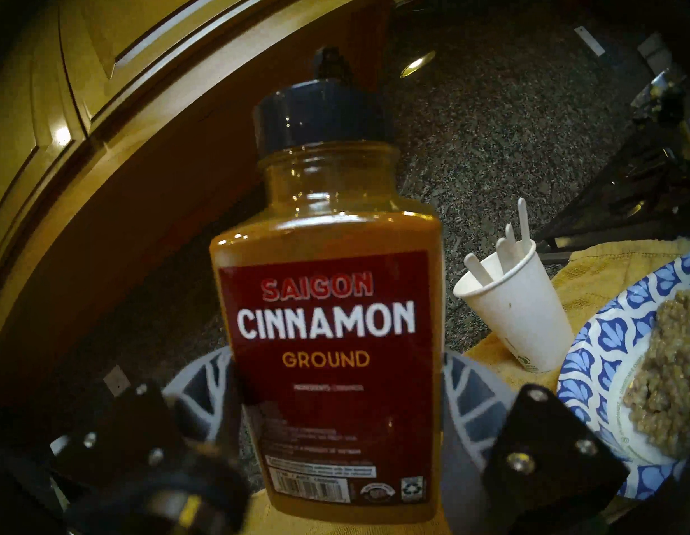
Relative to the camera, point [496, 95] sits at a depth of 56.9 cm.
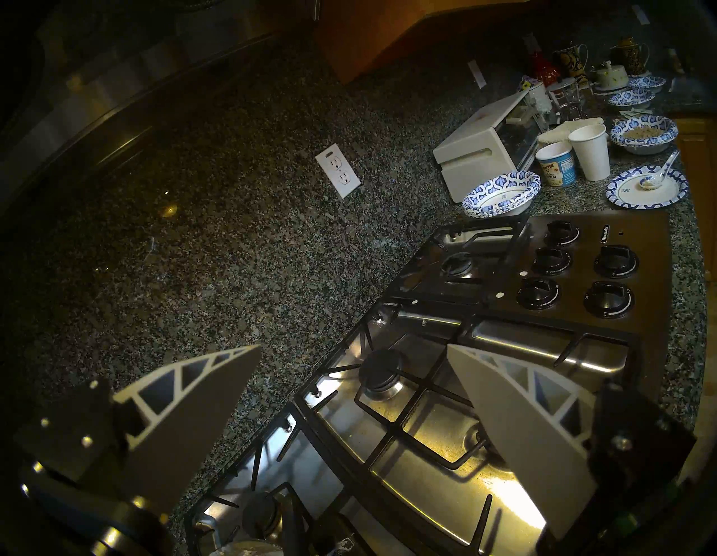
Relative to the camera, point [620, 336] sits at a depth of 25.7 cm.
